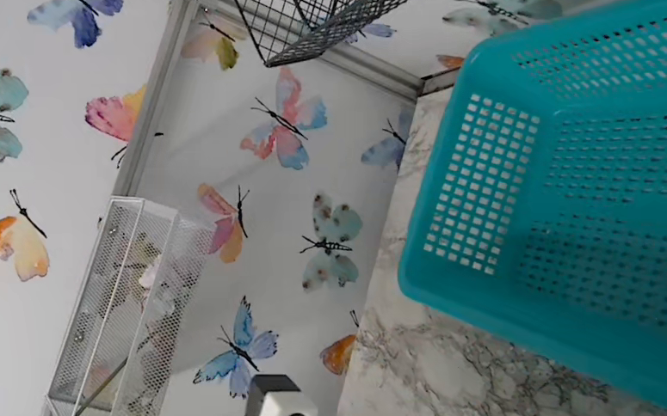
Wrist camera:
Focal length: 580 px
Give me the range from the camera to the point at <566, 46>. 22.4 in, roughly.
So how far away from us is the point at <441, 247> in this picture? Looks like 25.6 in.
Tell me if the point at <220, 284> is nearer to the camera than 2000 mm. Yes.
